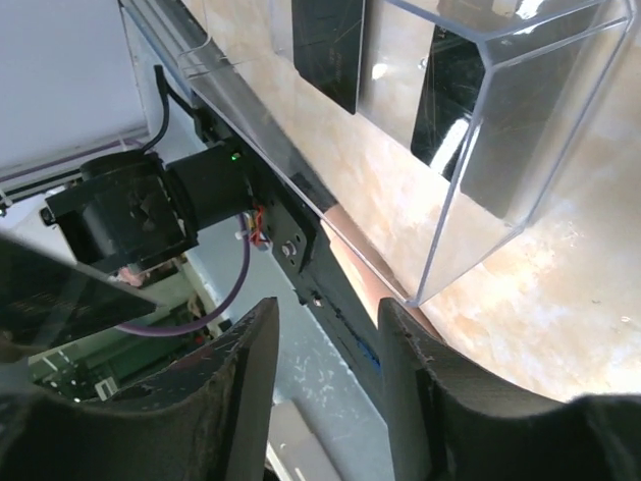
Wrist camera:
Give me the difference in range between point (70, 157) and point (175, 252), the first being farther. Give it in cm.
31.2

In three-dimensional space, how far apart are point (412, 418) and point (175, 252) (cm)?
29.8

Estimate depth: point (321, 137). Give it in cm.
28.0

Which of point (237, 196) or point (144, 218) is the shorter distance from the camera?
point (144, 218)

